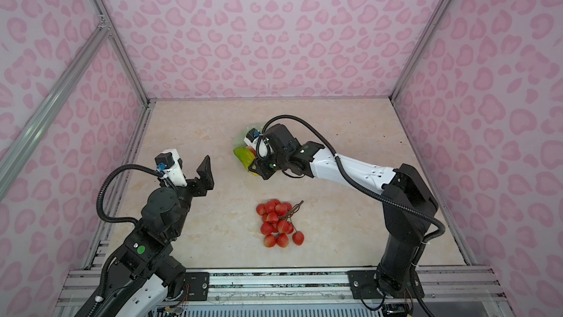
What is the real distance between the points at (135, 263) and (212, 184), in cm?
22.7
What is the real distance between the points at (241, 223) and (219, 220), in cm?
7.6
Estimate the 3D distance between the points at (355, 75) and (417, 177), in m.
0.761
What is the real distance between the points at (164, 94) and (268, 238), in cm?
81.8
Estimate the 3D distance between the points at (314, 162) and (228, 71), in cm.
68.7
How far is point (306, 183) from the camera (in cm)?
96.1
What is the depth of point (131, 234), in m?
0.542
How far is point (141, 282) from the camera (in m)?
0.503
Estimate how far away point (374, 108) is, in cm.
121.0
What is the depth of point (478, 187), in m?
0.825
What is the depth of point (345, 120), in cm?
115.8
